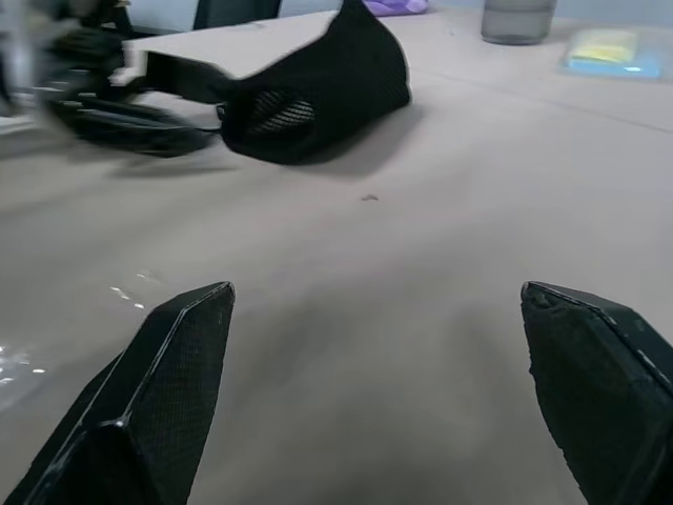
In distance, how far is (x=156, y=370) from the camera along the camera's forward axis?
0.207 ft

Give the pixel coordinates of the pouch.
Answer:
[327,83]

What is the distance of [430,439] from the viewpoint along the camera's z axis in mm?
99

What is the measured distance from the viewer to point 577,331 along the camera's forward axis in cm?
7.4

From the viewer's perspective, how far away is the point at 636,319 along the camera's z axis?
6.9cm

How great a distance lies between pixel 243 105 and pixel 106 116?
0.079 m

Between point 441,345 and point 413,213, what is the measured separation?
0.274 ft

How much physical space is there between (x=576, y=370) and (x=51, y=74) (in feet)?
0.903

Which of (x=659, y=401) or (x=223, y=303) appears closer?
(x=659, y=401)

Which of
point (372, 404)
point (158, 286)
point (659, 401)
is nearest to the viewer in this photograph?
point (659, 401)

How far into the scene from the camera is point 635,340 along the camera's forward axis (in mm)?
65

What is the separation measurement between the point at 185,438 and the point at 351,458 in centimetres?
4.3

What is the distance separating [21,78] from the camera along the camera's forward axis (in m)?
0.225

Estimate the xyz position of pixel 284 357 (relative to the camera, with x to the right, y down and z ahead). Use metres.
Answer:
(-0.013, 0.032, 0.125)

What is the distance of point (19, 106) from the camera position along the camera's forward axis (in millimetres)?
248

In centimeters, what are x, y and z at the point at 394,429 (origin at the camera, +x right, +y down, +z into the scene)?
(1.7, 4.5, 10.4)

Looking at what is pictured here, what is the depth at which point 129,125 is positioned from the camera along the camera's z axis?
242 millimetres

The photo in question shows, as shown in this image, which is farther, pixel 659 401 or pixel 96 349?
pixel 96 349
